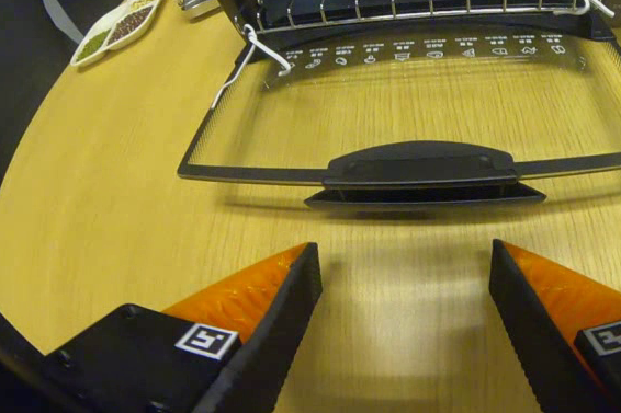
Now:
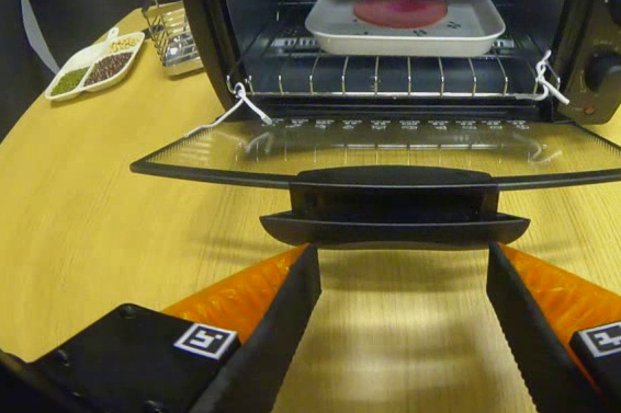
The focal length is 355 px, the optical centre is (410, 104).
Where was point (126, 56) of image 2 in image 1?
[147, 10]
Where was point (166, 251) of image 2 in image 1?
[187, 193]
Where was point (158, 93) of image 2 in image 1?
[179, 38]
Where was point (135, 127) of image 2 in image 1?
[158, 76]
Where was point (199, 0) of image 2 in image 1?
out of view
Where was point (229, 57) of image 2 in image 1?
out of view
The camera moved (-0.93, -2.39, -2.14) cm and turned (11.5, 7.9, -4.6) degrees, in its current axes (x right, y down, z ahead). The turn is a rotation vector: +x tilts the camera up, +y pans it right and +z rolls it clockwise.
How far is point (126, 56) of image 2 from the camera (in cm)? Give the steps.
Same point in image 1: (147, 10)
Lens distortion: too large to triangulate
Depth by eye ≈ 31.5 cm
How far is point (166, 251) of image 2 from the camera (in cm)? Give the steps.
Same point in image 1: (187, 193)
Lens distortion: too large to triangulate
Depth by eye ≈ 16.3 cm
